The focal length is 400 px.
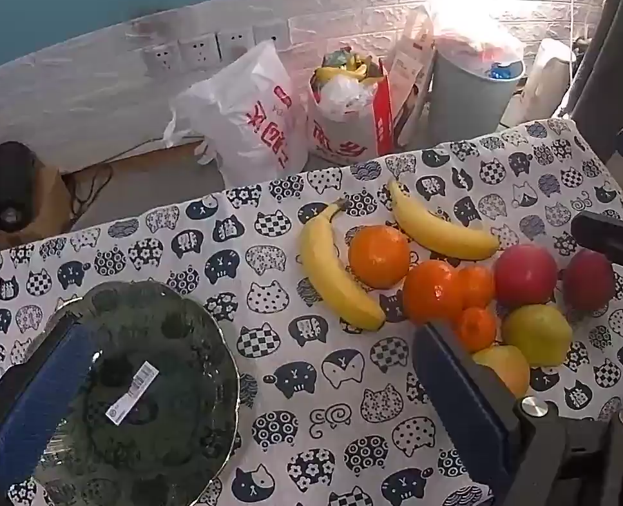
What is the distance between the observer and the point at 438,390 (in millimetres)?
104

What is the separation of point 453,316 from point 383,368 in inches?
3.33

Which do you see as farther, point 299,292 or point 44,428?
point 299,292

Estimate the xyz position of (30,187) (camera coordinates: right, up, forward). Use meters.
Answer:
(-0.680, 0.145, 0.777)

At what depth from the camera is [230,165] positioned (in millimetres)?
847

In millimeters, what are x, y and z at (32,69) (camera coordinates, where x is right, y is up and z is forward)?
(-625, 410, 660)

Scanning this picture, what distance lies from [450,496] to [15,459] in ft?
1.111

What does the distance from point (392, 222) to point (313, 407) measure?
9.08 inches

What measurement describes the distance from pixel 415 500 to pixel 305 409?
13.4 cm

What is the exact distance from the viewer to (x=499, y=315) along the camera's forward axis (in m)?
0.406

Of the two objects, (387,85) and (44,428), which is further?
(387,85)

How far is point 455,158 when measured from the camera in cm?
49.4

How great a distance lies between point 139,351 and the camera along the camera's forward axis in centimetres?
38.0

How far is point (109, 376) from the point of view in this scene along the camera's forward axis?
36.6cm

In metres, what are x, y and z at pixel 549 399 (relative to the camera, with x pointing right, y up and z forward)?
(0.250, -0.155, 0.334)

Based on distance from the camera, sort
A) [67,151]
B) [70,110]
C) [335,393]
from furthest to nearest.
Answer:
[67,151]
[70,110]
[335,393]

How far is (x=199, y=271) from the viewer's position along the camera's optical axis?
0.416 metres

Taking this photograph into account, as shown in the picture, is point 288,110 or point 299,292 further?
point 288,110

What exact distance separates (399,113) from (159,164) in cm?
65.0

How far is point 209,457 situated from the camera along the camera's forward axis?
12.57 inches

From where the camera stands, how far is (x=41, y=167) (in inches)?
33.83

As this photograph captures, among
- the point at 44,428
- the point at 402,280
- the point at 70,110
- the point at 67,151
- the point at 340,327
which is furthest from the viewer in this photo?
the point at 67,151

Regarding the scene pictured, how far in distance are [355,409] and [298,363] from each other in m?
0.070
